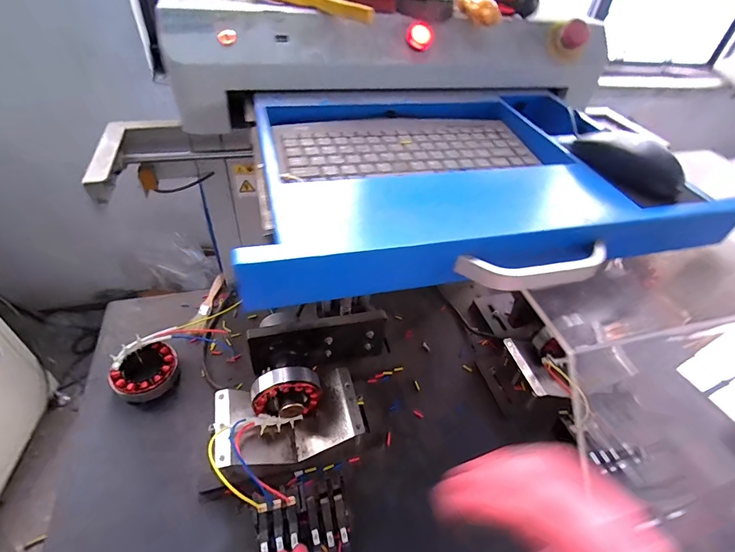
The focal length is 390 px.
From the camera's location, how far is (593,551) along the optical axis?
7.75 inches

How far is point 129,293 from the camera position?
170.2cm

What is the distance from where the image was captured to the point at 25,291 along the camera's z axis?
1.62 meters

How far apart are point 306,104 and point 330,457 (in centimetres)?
45.9

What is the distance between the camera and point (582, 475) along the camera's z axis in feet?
0.75

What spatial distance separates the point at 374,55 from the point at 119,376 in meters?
0.55

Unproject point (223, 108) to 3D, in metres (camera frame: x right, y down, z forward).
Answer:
(-0.175, -0.204, 0.474)

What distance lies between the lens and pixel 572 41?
21.07 inches

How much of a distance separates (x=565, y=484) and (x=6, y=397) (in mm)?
1448

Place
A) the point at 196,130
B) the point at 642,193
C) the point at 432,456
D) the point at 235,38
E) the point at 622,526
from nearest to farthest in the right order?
1. the point at 622,526
2. the point at 642,193
3. the point at 235,38
4. the point at 196,130
5. the point at 432,456

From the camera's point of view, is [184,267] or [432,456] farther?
[184,267]

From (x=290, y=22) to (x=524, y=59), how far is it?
32.5cm

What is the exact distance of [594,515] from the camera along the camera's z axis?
0.21 meters

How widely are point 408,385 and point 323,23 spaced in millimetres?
512

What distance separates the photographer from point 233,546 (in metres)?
0.45

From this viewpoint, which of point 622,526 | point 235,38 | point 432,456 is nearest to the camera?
point 622,526

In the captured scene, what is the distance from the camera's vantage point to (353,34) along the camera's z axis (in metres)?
0.46

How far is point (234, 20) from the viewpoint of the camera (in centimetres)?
43.6

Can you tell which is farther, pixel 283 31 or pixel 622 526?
pixel 283 31

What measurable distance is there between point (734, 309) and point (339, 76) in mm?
1539

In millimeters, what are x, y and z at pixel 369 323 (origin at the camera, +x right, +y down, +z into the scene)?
(4, 69, 571)

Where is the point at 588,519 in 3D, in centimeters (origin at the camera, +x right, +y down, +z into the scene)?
(11.8, 13.1, 20.9)

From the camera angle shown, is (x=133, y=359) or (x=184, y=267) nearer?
(x=133, y=359)
